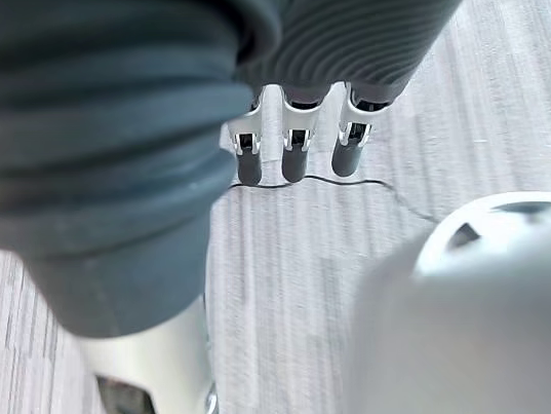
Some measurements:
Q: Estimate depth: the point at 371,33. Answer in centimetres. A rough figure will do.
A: 7cm
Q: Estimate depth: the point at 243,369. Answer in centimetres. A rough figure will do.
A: 59cm
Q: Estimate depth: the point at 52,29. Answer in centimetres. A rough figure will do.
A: 4cm
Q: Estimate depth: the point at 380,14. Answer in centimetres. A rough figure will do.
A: 7cm
